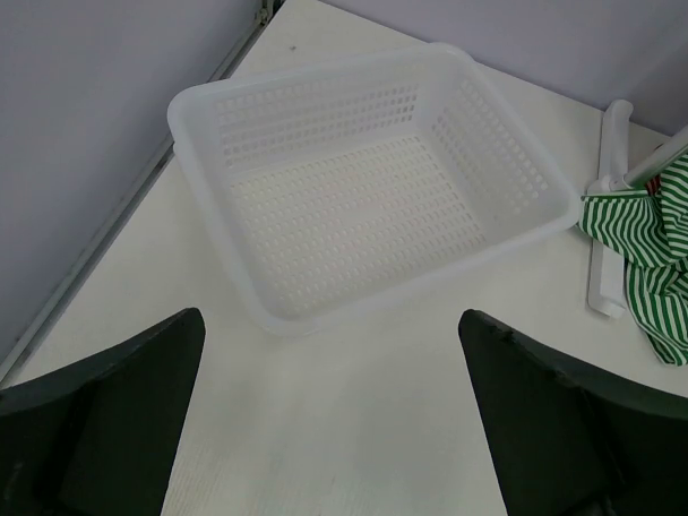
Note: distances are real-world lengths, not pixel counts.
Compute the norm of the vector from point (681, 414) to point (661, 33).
704mm.
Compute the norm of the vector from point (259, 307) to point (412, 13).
546mm.
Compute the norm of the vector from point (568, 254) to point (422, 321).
220mm.
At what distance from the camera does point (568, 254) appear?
537mm.
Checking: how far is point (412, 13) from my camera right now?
658mm.
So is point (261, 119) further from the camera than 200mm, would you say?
Yes.
